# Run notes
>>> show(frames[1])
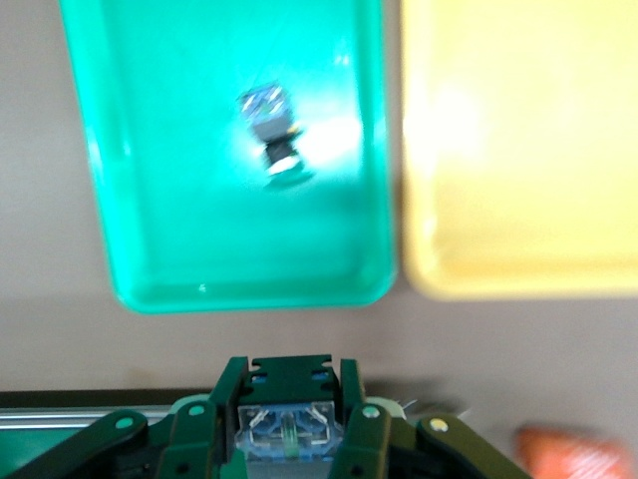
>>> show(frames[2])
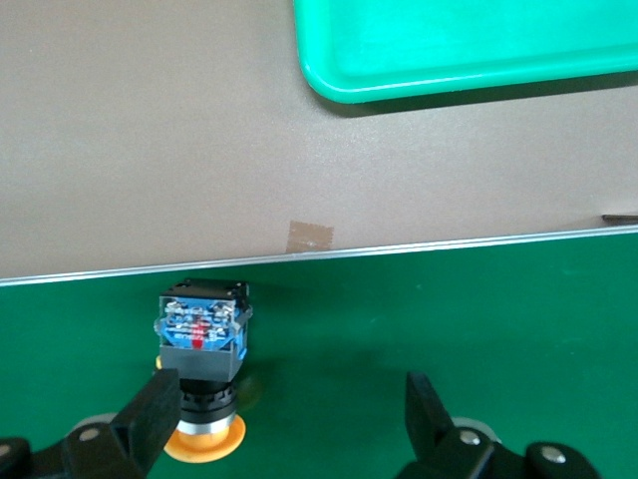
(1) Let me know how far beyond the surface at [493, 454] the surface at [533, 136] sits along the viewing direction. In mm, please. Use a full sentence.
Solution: Relative to the surface at [493, 454], the surface at [533, 136] is further back by 144 millimetres.
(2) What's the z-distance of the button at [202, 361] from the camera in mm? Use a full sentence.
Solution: In this image, the depth of the button at [202, 361] is roughly 164 millimetres.
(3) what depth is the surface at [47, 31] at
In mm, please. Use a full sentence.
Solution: The photo places the surface at [47, 31] at a depth of 254 millimetres.
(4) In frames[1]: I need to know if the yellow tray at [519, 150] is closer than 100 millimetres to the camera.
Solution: No
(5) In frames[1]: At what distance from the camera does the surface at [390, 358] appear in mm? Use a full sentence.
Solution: Looking through the camera, the surface at [390, 358] is about 369 millimetres away.
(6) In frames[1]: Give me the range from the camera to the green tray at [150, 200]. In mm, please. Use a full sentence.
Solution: From the lens, the green tray at [150, 200] is about 354 millimetres away.
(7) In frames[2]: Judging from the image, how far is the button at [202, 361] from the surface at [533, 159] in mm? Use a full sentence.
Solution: distance from the button at [202, 361] to the surface at [533, 159] is roughly 228 millimetres
